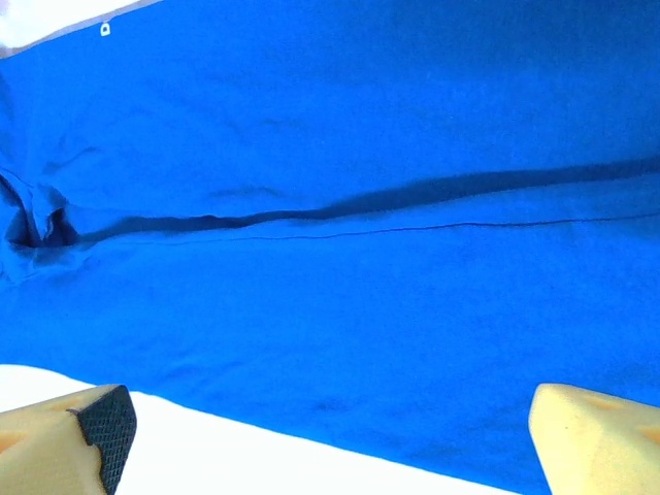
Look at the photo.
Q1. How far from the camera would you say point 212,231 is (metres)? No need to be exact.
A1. 0.22 m from the camera.

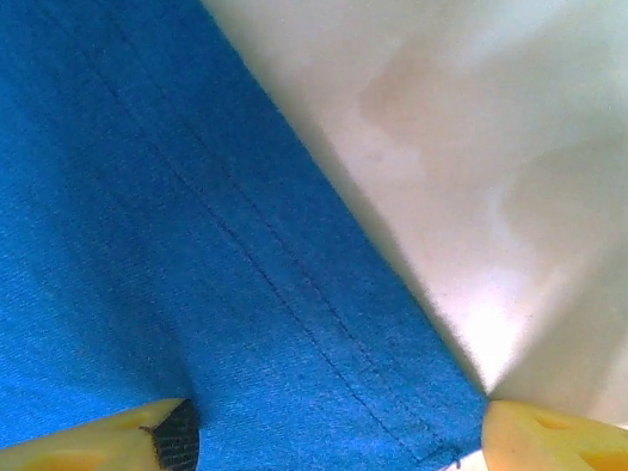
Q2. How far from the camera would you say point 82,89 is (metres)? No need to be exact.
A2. 0.07 m from the camera.

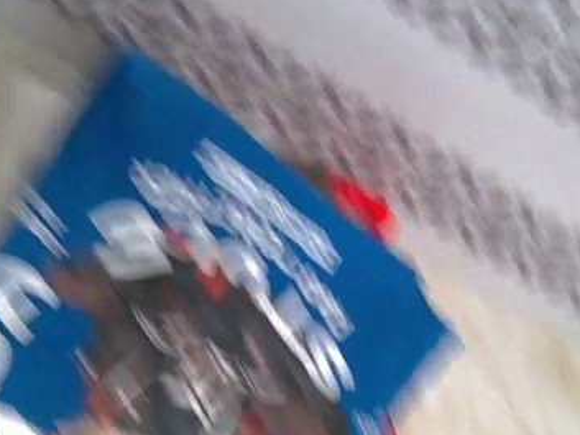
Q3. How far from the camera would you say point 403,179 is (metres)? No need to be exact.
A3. 0.51 m from the camera.

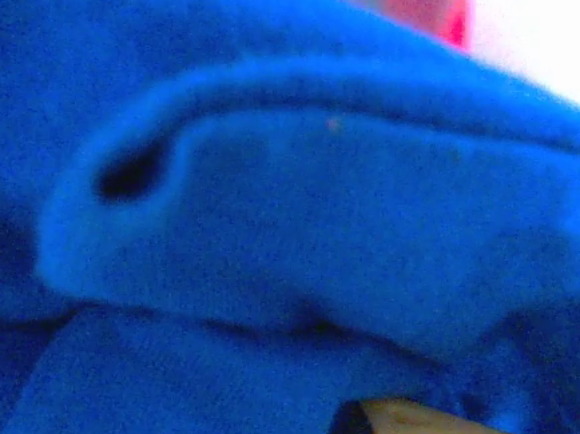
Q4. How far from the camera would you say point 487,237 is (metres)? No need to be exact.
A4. 0.07 m from the camera.

